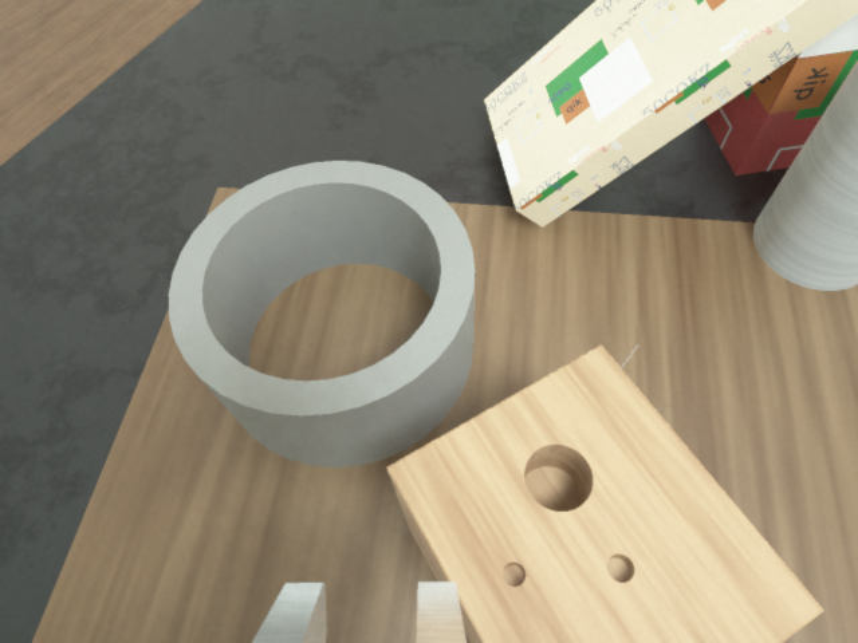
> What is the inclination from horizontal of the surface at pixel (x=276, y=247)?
90°.
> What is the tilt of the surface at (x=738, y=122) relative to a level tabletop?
90°.
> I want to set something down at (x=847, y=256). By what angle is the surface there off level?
90°.
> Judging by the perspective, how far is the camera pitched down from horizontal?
59°.
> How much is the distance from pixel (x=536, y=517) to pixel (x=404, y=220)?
12 centimeters.
